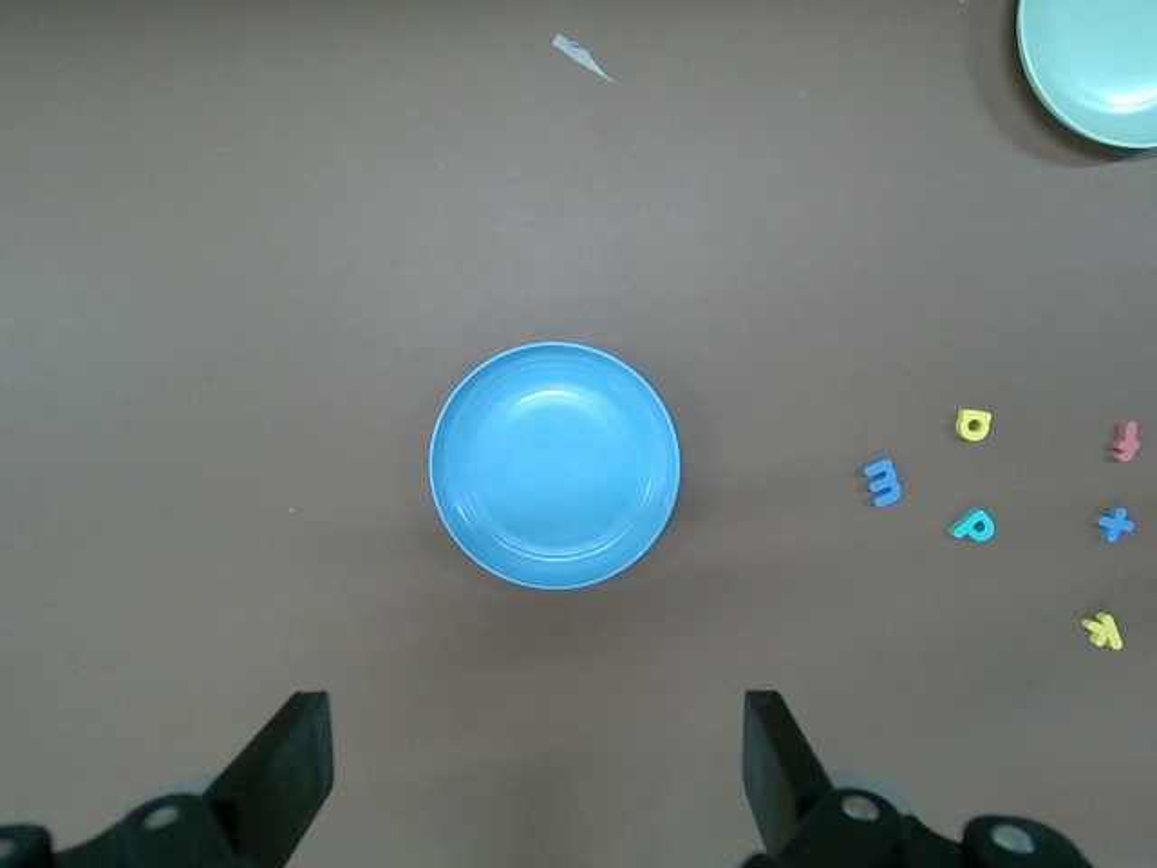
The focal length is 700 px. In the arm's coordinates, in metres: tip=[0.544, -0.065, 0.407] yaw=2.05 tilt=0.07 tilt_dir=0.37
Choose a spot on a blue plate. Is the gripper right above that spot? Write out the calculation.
Blue plate: at (555, 463)
Going straight down, the gripper lands at: (575, 440)
Gap right in the picture ≈ -0.016 m
Gap up in the picture ≈ -0.019 m
Picture right, in the arm's axes = (cos(yaw), sin(yaw)) = (cos(2.05), sin(2.05)) = (-0.461, 0.887)
Picture up, in the arm's axes = (-sin(yaw), cos(yaw)) = (-0.887, -0.461)
Move = gap right · picture right + gap up · picture up = -0.016 · (-0.461, 0.887) + (-0.019) · (-0.887, -0.461) = (0.024, -0.005) m
Target = tip + move = (0.544, -0.065) + (0.024, -0.005) = (0.568, -0.070) m
Distance to move = √(0.024² + (-0.005)²) = 0.025 m
Lined up (within 0.02 m)? 0.025 ≥ 0.02, so no
